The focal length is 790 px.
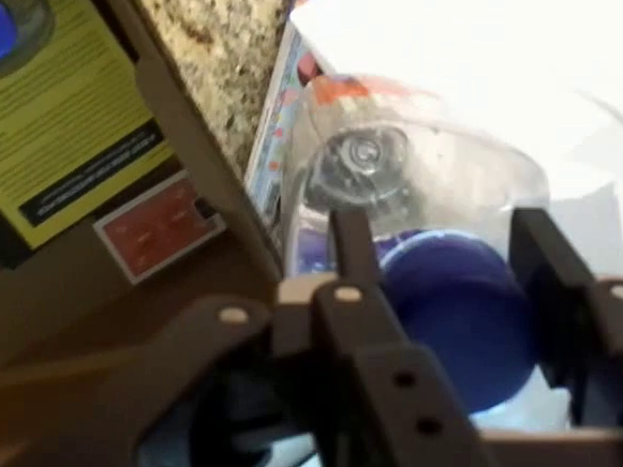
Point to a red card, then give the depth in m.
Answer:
(160, 224), 0.643 m

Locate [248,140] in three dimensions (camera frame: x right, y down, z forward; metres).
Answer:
(-0.054, -0.080, 0.668)

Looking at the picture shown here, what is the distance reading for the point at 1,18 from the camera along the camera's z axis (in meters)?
0.356

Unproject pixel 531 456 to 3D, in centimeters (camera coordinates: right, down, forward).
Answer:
(2.6, 2.6, 9.5)

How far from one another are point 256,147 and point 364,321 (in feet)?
1.763

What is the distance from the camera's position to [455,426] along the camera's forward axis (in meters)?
0.091

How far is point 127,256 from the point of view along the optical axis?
64.4 centimetres

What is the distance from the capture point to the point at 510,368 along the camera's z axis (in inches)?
5.98

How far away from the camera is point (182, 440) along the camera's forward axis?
0.101m

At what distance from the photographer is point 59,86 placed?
1.807ft

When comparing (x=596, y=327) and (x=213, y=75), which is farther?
(x=213, y=75)

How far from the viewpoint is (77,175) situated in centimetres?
58.1

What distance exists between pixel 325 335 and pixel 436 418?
0.029 meters

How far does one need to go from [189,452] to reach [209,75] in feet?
1.825

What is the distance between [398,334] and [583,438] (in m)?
0.029

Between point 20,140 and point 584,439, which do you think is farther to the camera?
point 20,140

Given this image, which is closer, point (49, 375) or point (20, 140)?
point (20, 140)

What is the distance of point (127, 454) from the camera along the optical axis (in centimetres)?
9.2
